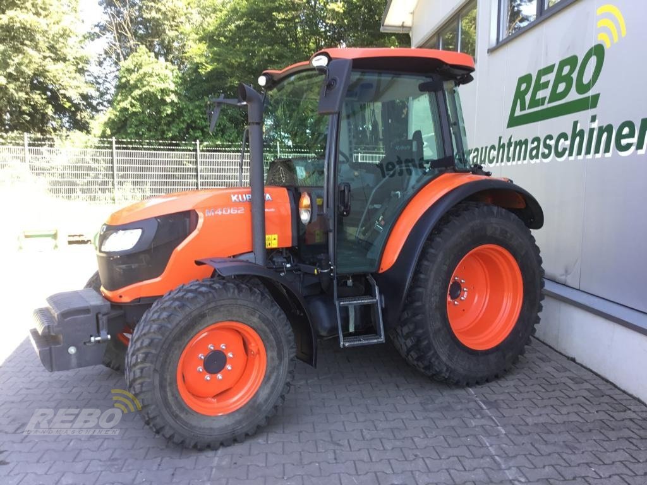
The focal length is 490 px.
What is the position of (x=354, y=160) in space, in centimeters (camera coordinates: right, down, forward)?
(20, -55, 331)

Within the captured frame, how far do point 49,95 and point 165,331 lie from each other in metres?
19.2

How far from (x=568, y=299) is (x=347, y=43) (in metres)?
14.5

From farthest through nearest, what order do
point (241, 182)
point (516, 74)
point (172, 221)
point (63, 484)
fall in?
point (516, 74) → point (241, 182) → point (172, 221) → point (63, 484)

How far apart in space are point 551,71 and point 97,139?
13237mm

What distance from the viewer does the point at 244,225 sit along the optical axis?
3.19m

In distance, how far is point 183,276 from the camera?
3.07 metres

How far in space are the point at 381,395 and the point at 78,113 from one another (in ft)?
65.8

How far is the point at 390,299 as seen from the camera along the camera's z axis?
3.33 meters

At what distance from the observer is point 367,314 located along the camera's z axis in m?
3.45

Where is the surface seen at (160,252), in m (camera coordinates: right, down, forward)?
(-0.99, 0.06, 3.01)

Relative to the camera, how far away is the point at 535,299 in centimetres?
377

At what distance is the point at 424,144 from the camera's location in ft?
11.8

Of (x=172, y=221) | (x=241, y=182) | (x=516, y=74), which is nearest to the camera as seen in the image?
(x=172, y=221)

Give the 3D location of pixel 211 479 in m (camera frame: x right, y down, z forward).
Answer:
(-0.58, 1.23, 2.57)

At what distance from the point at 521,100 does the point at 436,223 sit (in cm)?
267

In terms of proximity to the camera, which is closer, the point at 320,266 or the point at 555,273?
the point at 320,266

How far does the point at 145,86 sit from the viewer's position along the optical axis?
16344mm

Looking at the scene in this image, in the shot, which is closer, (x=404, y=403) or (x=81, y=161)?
(x=404, y=403)

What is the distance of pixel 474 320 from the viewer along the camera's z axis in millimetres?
3885

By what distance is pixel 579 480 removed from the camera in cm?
255

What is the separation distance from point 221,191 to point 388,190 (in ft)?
3.79

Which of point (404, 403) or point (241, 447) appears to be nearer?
point (241, 447)
